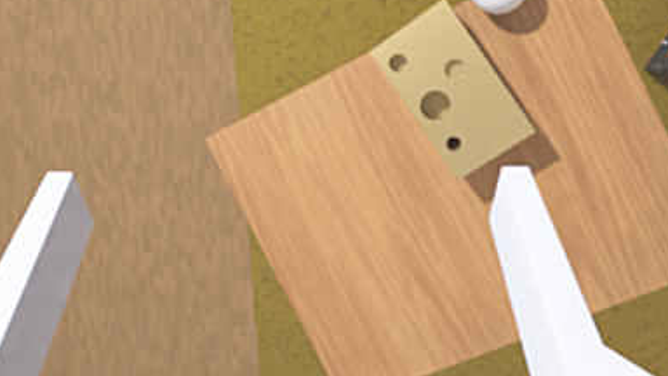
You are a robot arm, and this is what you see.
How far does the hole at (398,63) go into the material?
12 millimetres
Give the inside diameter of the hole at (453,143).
11 millimetres
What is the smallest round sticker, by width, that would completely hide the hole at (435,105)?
22 millimetres
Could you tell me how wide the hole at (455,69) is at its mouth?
14 millimetres
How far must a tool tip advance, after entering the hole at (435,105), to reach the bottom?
21 millimetres
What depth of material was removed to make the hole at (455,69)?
6 millimetres
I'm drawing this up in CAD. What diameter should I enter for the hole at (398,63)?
13 millimetres
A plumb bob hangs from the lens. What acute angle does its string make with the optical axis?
17°
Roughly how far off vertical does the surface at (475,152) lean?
90°
